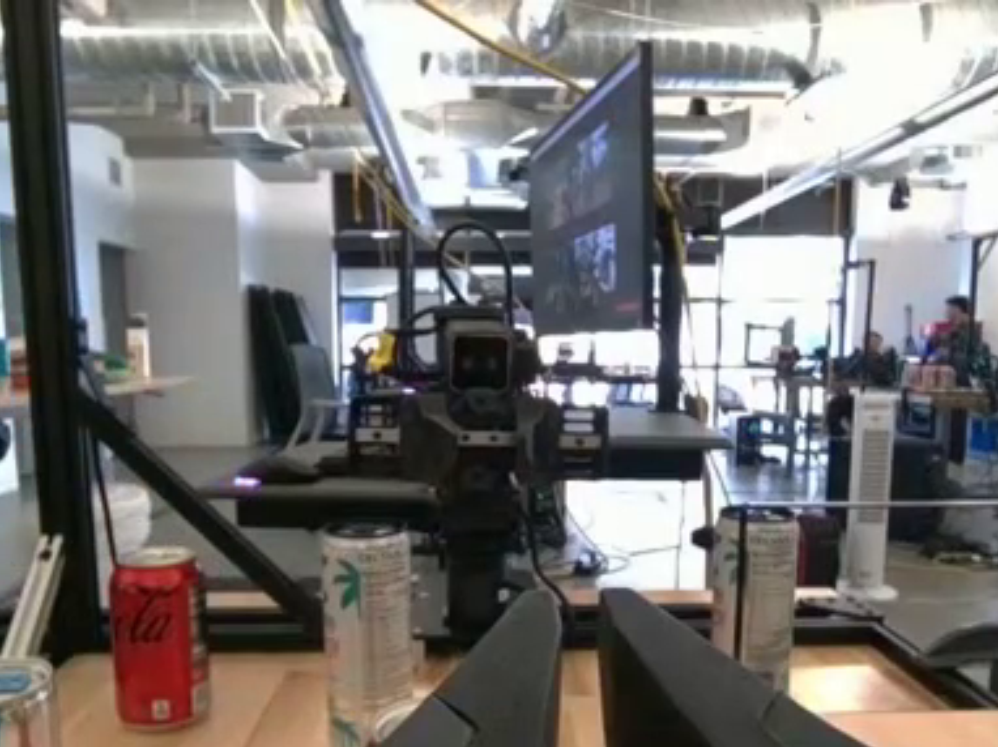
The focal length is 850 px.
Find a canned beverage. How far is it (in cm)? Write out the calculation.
Position in the image: (160, 654)
Endpoints: (152, 547), (165, 726)
Size in pixels = sqrt((165 - 152)^2 + (726 - 547)^2) = 179 px
Actual size ≈ 12.7 cm
Depth = focal length * actual size / size in pixels = 850 * 12.7 / 179 = 60.3 cm
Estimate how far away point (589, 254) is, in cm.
130.4
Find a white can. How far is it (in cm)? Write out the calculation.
Position in the image: (753, 615)
Endpoints: (714, 600), (795, 600)
Size in pixels = 795 - 714 = 81 px
Actual size ≈ 5.0 cm
Depth = focal length * actual size / size in pixels = 850 * 5.0 / 81 = 52.5 cm
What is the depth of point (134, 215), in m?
5.140
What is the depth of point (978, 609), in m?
3.675
